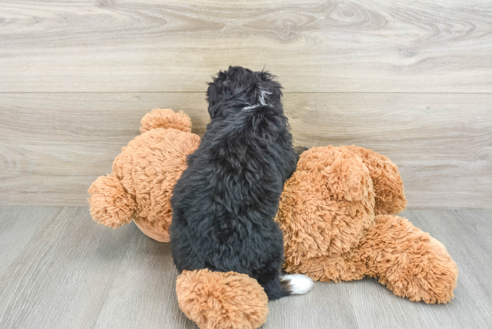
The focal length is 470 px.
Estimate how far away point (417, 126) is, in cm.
85.1
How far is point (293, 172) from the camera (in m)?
0.714
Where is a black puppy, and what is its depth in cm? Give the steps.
Pixel: (238, 185)
Edge pixels: (232, 269), (244, 68)
Apparent size = sqrt((244 - 232)^2 + (269 - 68)^2) = 201 px
True size ≈ 28.0 cm
Distance from the camera = focal length * true size / apparent size = 470 * 28.0 / 201 = 65.5 cm
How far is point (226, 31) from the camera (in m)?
0.791
